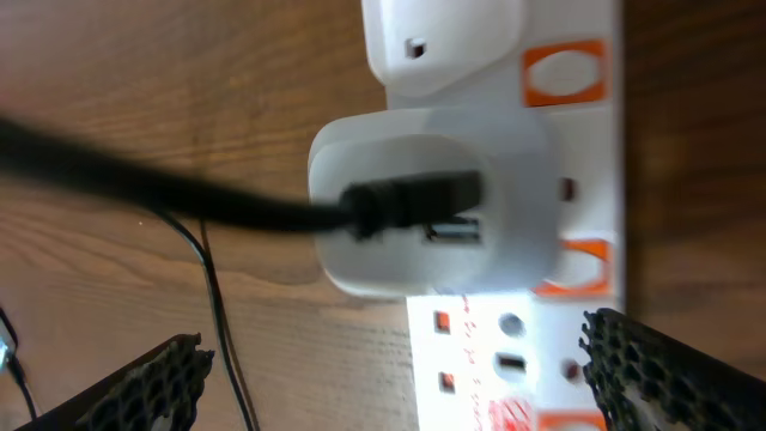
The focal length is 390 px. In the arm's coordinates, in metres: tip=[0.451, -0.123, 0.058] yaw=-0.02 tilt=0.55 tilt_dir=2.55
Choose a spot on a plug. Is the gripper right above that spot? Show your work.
Plug: at (485, 250)
Going straight down, the gripper lands at: (436, 300)
Error right in the picture ≈ 0.023 m
Error up in the picture ≈ 0.027 m
Picture right, in the arm's axes = (cos(yaw), sin(yaw)) = (cos(-0.02), sin(-0.02)) = (1.000, -0.020)
Picture up, in the arm's axes = (-sin(yaw), cos(yaw)) = (0.020, 1.000)
Move = error right × picture right + error up × picture up = 0.023 × (1.000, -0.020) + 0.027 × (0.020, 1.000) = (0.024, 0.027) m
Target = tip + move = (0.451, -0.123) + (0.024, 0.027) = (0.475, -0.096) m
Length of the move = √(0.024² + 0.027²) = 0.036 m
Lined up (within 0.02 m)? 0.036 ≥ 0.02, so no
